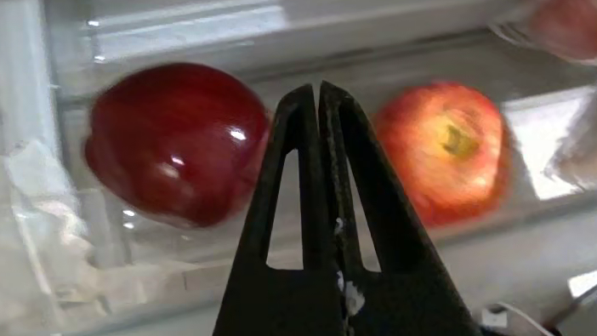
Query: What distance is there between the dark red apple at pixel <173, 141> and the spot at pixel <176, 209> (centimetres)? Return JSON.
Result: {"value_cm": 3.3}
Query: Camera distance of the spot at pixel <596, 314> (centimetres)? Return JSON.
Result: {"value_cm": 125.5}
Query: In this picture, how far from the camera is the dark red apple at pixel <173, 141> (centimetres)? Return JSON.
Result: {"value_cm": 24.1}
Query: What's the depth to the yellow-red apple at pixel <446, 146> (centimetres)? Return JSON.
Result: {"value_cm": 26.4}
